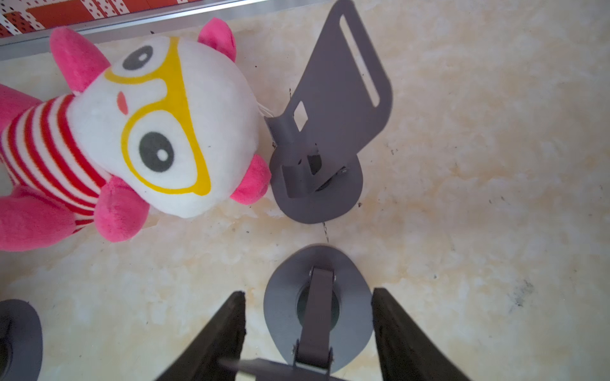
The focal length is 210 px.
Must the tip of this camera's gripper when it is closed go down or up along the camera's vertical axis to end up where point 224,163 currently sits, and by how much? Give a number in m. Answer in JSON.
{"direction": "up", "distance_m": 0.064}

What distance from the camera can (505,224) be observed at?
0.581ft

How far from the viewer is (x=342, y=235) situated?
18.1 cm

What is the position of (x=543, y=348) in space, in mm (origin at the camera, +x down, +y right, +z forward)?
(112, 172, 156)

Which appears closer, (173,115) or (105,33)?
(173,115)

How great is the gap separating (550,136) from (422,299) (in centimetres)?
18.3

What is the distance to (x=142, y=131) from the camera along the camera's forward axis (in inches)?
4.86

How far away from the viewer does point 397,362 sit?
72mm

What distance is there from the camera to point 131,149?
126 mm

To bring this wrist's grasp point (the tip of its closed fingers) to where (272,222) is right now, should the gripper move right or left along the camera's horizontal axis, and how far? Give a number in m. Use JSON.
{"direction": "left", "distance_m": 0.031}

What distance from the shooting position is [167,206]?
0.467 ft

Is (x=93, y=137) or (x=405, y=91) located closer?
(x=93, y=137)

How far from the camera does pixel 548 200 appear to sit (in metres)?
0.180

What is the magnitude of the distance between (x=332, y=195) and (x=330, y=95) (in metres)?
0.099

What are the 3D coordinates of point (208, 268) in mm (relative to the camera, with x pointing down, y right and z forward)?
(65, -85, 180)

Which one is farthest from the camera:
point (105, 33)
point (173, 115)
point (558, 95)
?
point (105, 33)

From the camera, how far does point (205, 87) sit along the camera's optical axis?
12.9cm

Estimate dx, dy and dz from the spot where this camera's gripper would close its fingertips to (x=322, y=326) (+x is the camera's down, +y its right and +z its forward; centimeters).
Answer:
(2.1, 0.9, 2.2)

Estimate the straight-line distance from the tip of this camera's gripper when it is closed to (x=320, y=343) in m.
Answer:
0.027

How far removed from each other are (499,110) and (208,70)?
0.826 feet

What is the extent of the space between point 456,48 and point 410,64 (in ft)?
0.171

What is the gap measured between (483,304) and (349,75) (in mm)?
190

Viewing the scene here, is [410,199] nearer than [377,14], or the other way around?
[410,199]

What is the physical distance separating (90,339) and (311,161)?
22.4 centimetres

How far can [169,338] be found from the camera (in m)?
0.169

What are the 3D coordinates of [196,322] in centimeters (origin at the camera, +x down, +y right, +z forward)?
(10.3, -9.1, 17.1)

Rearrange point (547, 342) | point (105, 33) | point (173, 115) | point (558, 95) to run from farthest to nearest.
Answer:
1. point (105, 33)
2. point (558, 95)
3. point (547, 342)
4. point (173, 115)
